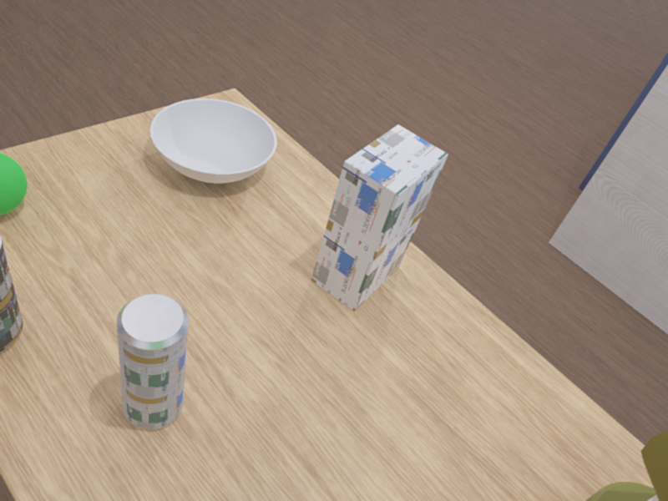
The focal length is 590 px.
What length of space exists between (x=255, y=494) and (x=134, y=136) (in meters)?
0.51

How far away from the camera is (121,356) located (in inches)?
18.14

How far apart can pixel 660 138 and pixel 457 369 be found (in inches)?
50.32

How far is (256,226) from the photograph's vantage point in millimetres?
735

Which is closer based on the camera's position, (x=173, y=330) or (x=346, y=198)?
(x=173, y=330)

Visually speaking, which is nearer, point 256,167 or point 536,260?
point 256,167

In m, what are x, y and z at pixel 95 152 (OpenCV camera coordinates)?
(-0.308, -0.127, 0.766)

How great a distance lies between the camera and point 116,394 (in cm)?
54.6

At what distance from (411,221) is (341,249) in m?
0.08

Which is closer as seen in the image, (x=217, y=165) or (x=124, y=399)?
(x=124, y=399)

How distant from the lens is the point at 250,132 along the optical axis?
82.6cm

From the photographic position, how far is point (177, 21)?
2475mm

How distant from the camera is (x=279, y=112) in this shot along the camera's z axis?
217.3 cm

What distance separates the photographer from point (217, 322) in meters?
0.62

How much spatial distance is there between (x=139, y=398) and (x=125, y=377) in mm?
25

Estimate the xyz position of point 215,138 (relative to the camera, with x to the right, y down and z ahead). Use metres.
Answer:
(-0.166, -0.157, 0.828)

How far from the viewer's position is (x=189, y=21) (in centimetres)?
249.6
